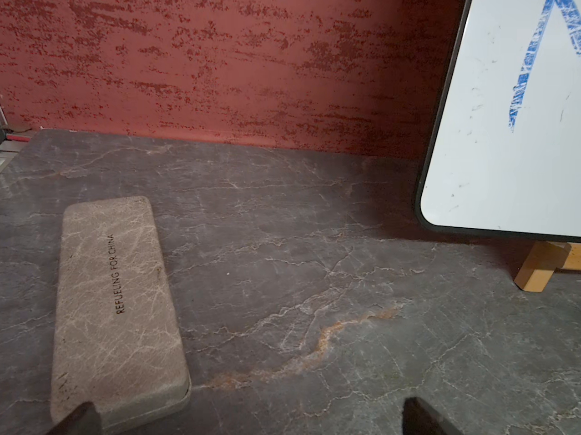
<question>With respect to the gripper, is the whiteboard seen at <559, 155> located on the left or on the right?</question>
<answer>right</answer>
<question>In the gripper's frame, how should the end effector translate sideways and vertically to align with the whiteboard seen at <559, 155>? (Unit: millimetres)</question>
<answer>right 238 millimetres, up 37 millimetres</answer>
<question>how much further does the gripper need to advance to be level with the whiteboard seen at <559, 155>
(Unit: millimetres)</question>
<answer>176 millimetres</answer>
